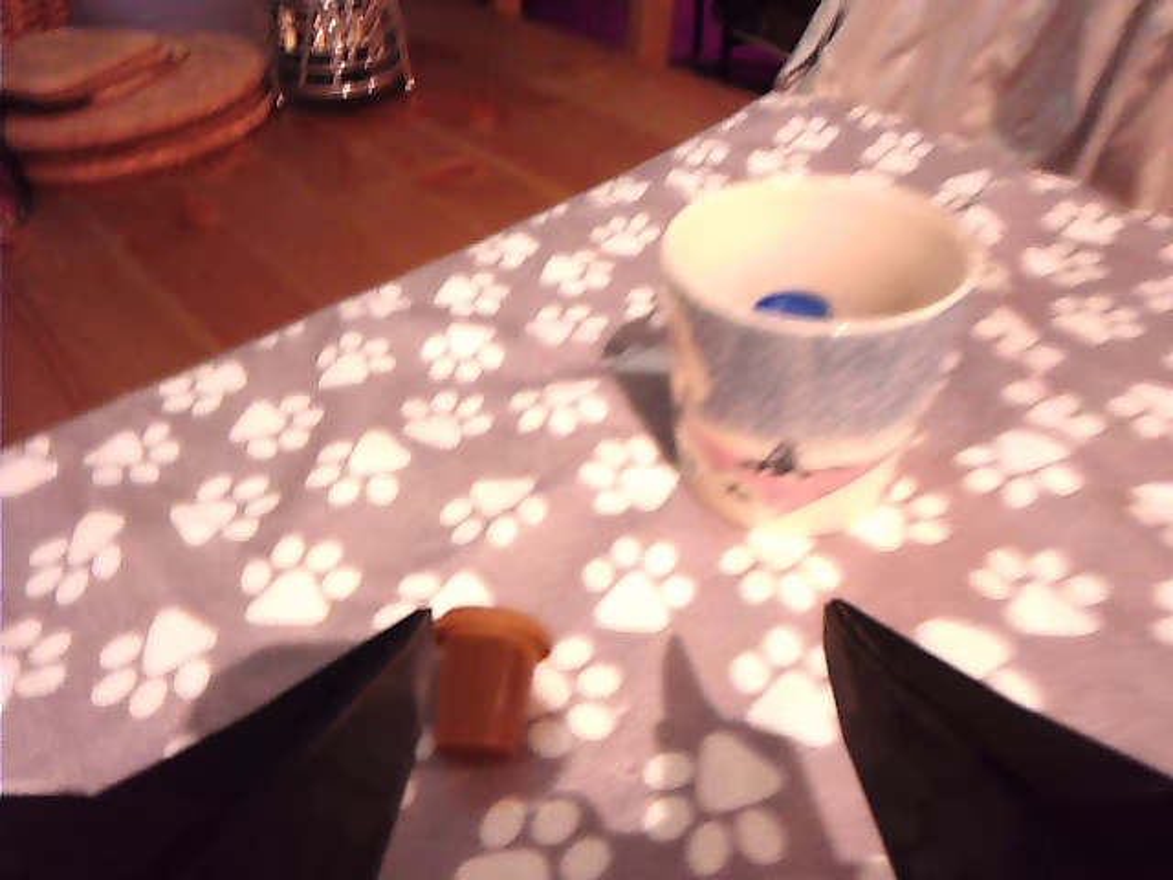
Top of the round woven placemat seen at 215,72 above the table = 1.3 in
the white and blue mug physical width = 2.8 in
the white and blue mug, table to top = 3.0 in
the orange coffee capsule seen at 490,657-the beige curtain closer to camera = the orange coffee capsule
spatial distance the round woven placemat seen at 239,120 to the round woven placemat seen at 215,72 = 1.4 in
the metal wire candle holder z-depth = 19.8 in
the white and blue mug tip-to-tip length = 4.2 in
